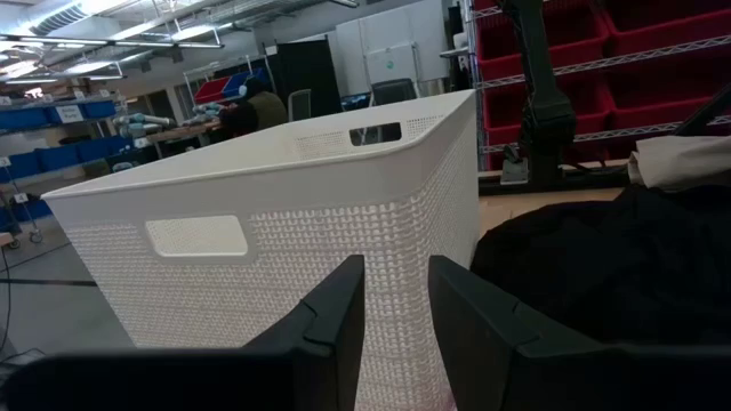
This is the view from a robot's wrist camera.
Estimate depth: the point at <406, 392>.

About 0.7 feet.

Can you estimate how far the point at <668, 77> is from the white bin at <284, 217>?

Just about 7.8 feet.

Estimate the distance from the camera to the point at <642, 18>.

The point at <642, 18> sits about 5.8 feet away.

